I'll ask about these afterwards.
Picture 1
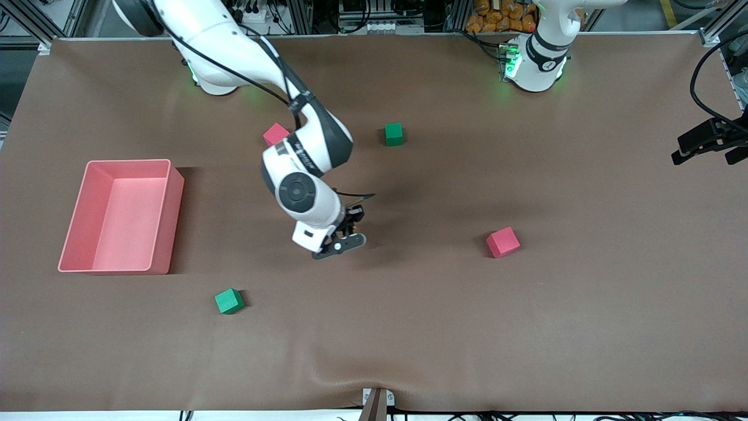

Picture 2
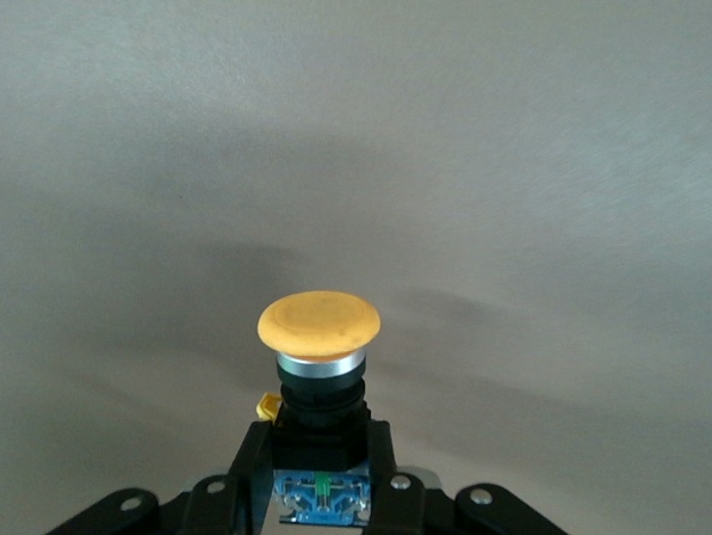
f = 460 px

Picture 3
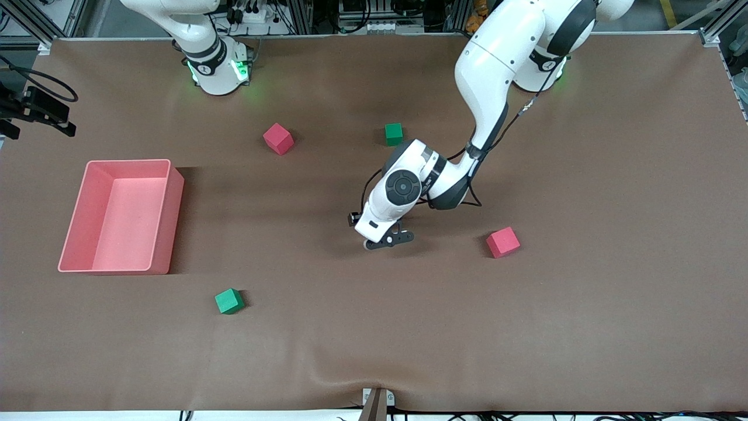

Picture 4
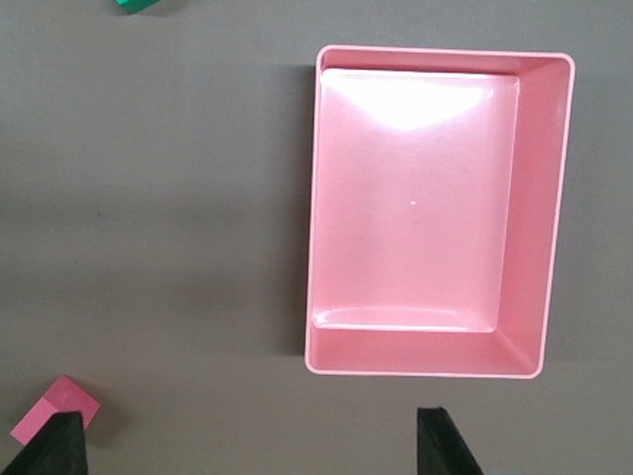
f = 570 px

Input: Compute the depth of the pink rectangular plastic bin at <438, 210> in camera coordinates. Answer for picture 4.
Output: 647 mm
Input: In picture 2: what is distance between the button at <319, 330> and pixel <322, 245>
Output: 95 mm
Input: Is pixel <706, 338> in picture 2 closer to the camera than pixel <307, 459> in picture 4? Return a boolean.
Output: True
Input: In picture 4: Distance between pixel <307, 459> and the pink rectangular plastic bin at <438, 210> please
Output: 345 mm
